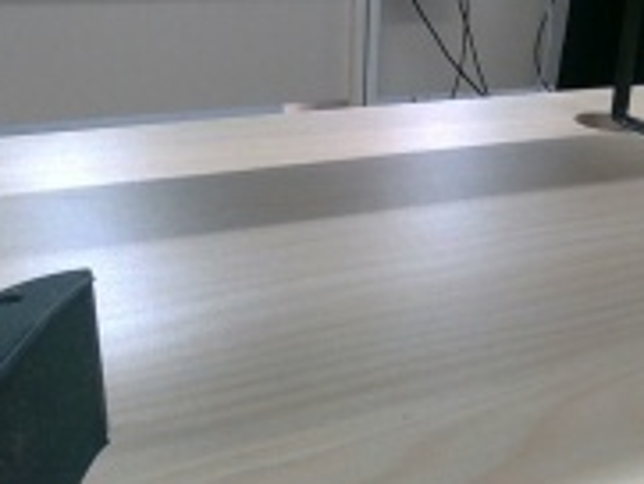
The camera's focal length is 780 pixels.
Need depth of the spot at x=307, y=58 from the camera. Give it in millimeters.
Approximately 1403 mm.
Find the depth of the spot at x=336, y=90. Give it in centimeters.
About 144.4 cm.
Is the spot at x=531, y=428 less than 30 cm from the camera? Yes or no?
Yes.
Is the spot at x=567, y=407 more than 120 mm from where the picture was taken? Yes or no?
Yes.
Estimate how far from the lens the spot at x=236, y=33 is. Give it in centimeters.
133.8 cm.
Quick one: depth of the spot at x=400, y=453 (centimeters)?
It's roughly 16.9 cm from the lens.
